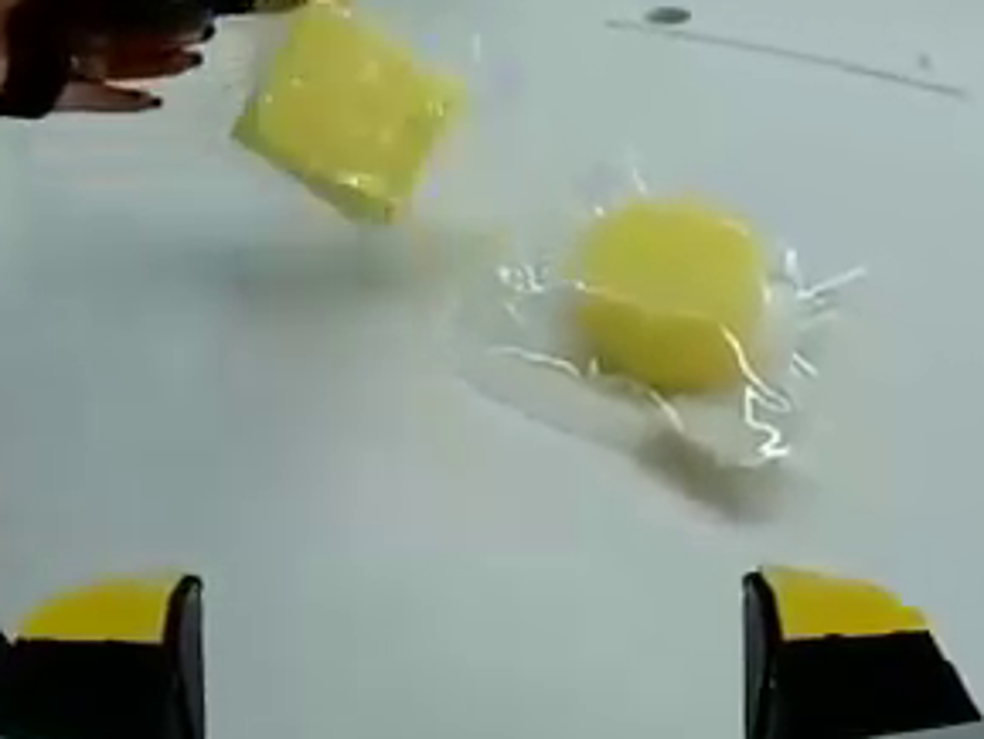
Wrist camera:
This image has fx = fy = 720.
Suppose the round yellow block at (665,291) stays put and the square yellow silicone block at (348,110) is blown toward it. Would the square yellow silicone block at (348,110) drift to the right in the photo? yes
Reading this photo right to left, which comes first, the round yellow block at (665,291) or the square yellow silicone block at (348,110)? the round yellow block
